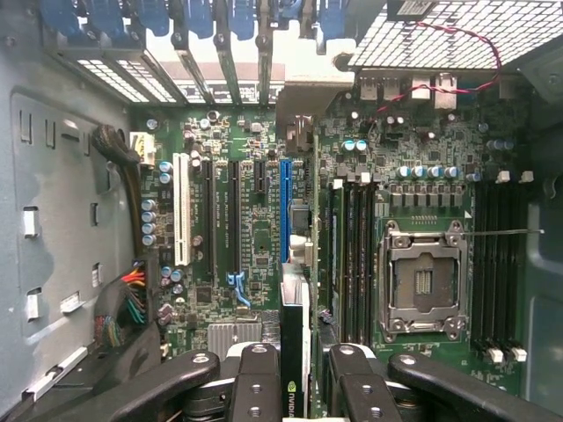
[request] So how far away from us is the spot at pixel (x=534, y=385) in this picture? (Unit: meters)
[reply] 0.289
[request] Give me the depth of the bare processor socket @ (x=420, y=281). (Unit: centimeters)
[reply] 28.9
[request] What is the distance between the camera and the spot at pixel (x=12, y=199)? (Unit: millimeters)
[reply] 146
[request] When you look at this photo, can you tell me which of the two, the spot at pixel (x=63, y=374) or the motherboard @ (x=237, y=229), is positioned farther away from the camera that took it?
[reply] motherboard @ (x=237, y=229)
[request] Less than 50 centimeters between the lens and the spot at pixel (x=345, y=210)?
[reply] yes
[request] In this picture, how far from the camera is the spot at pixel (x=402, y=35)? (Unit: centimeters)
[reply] 19.5
